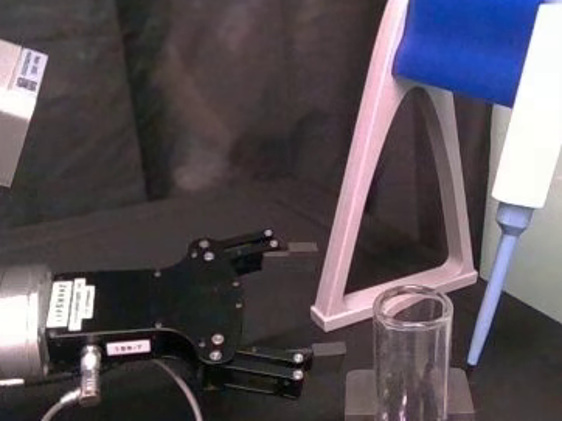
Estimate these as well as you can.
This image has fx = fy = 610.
Query: Which of the point at 59,128 and the point at 25,70 is the camera farther from?
Result: the point at 59,128
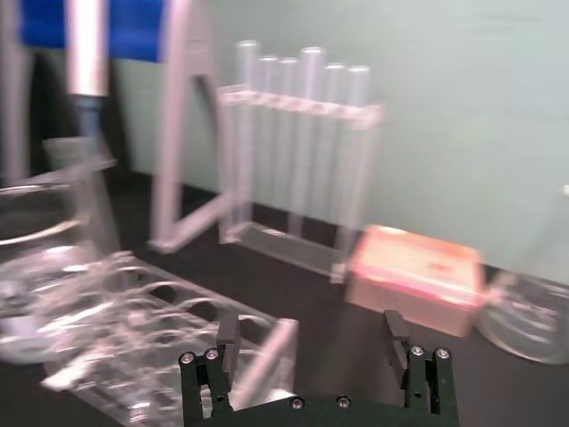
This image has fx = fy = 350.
Query: Which of the point at 13,58 and the point at 480,70 is the camera farther from?
Result: the point at 480,70
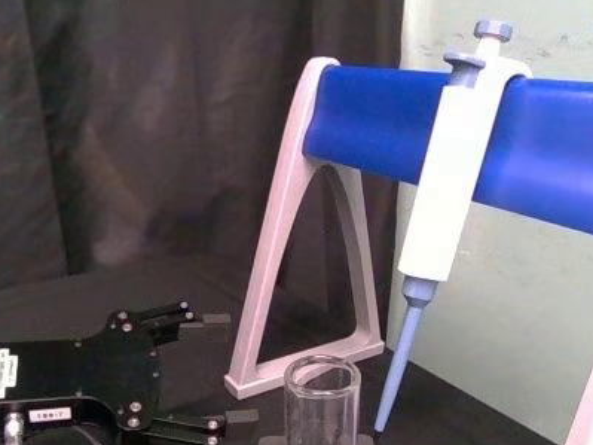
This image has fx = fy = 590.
Query: Which of the point at 565,94 and the point at 149,106 is the camera farther from?
Result: the point at 149,106
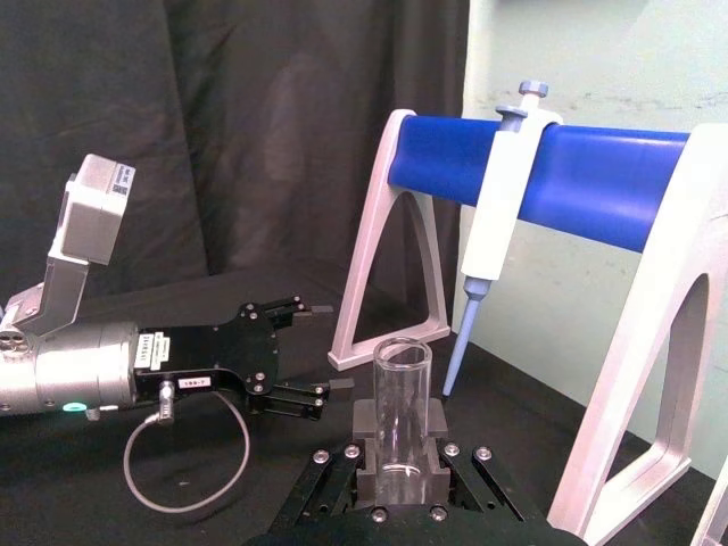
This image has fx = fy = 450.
Query: Which of the point at 489,133 and the point at 635,261 is the camera farther from?
Result: the point at 635,261
